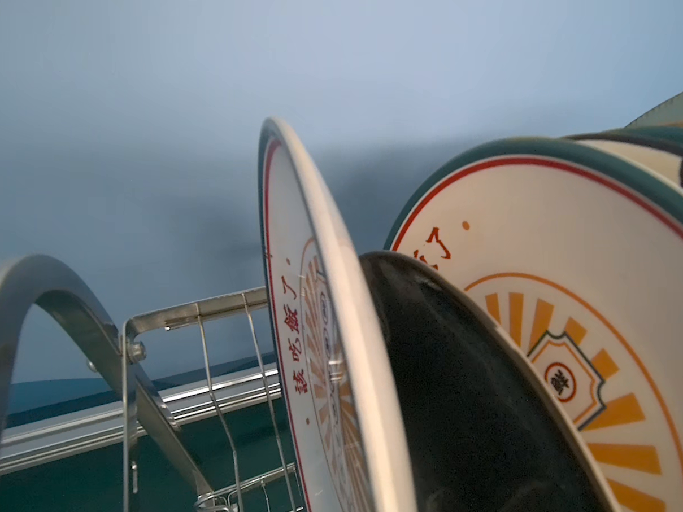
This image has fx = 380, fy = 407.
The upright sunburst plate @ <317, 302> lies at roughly 15.2 cm from the camera.
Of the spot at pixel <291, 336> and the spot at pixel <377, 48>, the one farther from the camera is the spot at pixel <377, 48>.
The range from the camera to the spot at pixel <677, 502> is 7.6 cm.
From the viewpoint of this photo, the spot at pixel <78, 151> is 29.1 cm away.
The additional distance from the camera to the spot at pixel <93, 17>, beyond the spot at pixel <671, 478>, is 16.9 cm.
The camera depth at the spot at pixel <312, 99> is 30.1 cm.
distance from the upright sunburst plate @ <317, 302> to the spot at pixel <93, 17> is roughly 20.7 cm
